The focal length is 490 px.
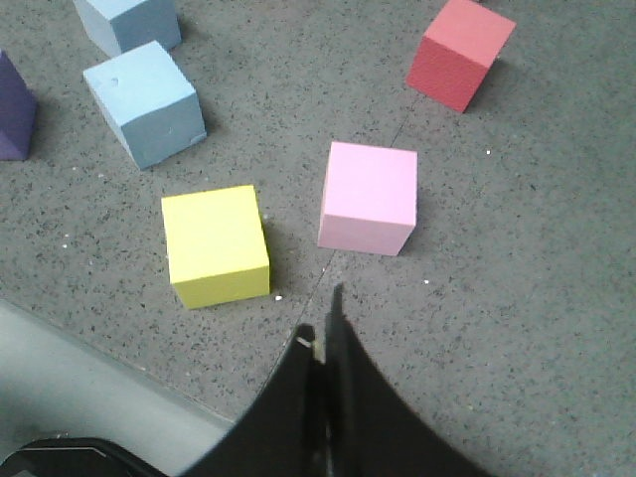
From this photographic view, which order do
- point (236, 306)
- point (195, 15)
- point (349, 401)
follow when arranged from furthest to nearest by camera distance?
point (195, 15) > point (236, 306) > point (349, 401)

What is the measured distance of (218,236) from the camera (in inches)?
12.18

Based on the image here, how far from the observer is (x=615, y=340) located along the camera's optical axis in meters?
0.37

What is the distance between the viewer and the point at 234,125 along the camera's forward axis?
16.55 inches

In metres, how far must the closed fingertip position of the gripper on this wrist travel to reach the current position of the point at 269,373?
0.23

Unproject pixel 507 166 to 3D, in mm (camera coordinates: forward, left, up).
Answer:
(429, -167, 53)

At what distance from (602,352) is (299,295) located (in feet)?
0.75

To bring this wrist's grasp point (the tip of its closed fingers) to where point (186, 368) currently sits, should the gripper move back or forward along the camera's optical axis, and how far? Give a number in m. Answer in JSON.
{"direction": "forward", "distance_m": 0.216}

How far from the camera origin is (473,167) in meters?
0.42

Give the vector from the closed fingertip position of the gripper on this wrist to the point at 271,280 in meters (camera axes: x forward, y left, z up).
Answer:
(0.248, 0.035, -0.008)

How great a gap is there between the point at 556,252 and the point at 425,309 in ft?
0.40

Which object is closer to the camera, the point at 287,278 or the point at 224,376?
the point at 224,376

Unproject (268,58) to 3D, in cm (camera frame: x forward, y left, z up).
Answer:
(45.6, 4.3, 15.7)

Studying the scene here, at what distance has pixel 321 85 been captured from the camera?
448 millimetres

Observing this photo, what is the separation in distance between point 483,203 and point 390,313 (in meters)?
0.13

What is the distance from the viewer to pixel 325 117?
433 mm

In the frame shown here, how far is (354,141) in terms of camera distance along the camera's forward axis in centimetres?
42.5

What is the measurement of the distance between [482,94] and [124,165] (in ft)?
1.06

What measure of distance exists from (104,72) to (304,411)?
348 mm

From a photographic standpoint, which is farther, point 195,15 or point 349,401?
point 195,15

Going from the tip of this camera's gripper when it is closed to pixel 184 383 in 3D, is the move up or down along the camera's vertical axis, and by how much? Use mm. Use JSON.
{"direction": "down", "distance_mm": 72}

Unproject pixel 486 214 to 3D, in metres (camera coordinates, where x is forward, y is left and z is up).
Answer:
(0.406, -0.142, 0.011)

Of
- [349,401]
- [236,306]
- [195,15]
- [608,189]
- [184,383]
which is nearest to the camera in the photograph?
[349,401]

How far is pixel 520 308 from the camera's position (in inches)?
14.69

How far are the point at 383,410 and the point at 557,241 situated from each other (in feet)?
1.23

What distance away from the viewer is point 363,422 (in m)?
0.07
